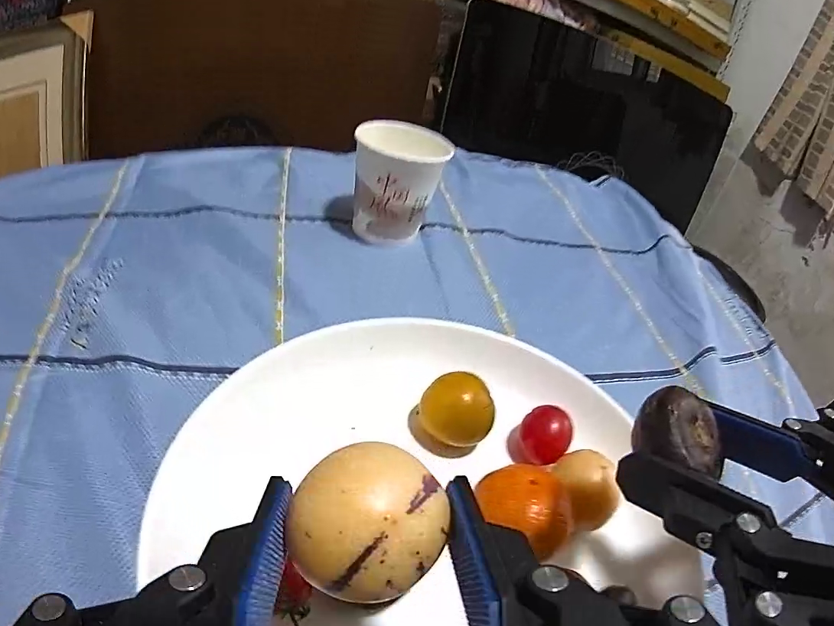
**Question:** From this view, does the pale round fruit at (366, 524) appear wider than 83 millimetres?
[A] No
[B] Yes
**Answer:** A

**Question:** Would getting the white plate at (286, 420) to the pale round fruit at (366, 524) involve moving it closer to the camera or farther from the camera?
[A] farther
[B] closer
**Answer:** B

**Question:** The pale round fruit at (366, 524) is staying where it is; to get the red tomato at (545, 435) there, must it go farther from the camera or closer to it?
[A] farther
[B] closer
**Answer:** B

